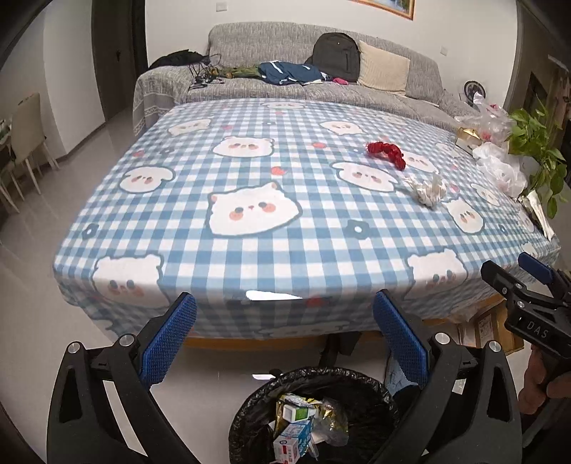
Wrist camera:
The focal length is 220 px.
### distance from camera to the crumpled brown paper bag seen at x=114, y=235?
Not in frame.

### Find a scrap. Give the pixel, then the depth in inches.
x=387, y=153, 13.6 inches

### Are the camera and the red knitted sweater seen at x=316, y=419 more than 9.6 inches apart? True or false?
Red knitted sweater not found.

### Please tell me the depth of the spot at pixel x=291, y=133 as seen from the camera.
Approximately 15.4 inches.

